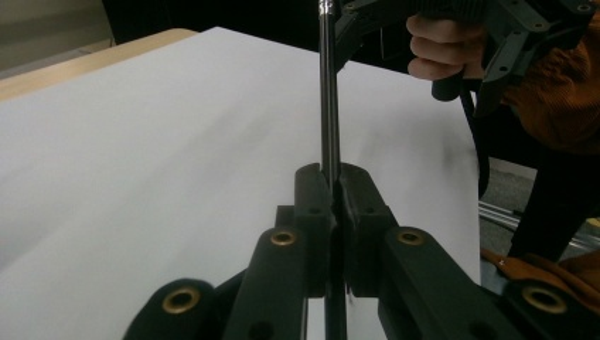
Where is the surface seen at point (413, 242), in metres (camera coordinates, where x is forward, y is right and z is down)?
(0.066, 0.024, 0.016)

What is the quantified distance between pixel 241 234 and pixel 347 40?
159 mm

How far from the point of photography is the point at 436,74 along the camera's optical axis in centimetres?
24.8

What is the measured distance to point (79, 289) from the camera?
0.620 ft

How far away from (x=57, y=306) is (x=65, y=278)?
0.02 meters

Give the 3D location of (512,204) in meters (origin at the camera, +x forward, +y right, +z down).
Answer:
(1.322, 0.921, 0.150)

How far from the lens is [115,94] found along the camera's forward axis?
37.3 centimetres

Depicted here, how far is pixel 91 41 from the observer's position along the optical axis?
59.76 inches

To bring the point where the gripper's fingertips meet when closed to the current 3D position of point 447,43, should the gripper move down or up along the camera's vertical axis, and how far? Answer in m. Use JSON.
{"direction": "up", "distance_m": 0.101}

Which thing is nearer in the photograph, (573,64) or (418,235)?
(418,235)

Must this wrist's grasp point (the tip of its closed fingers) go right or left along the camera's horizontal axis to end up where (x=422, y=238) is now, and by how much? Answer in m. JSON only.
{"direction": "right", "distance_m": 0.017}

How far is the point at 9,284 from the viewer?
187 mm

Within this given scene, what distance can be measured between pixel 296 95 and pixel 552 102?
0.28 meters

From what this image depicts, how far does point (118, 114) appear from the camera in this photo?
1.121 feet

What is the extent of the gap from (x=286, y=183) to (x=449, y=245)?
0.15 metres

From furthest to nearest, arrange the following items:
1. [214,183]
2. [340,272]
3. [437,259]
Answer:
1. [214,183]
2. [340,272]
3. [437,259]

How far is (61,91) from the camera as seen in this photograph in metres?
0.36

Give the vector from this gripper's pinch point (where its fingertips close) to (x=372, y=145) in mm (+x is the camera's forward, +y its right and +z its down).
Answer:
(239, 73, -36)

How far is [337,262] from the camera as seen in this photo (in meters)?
0.09

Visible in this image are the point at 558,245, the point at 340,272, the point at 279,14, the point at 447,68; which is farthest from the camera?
the point at 279,14

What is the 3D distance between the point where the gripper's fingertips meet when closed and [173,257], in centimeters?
15.1

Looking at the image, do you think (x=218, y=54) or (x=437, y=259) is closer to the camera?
(x=437, y=259)

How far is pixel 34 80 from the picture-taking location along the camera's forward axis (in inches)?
16.33

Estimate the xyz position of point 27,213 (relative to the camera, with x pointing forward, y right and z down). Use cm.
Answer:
(22.8, -20.4, 3.2)

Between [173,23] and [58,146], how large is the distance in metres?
1.29

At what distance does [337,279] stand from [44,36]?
1785 mm
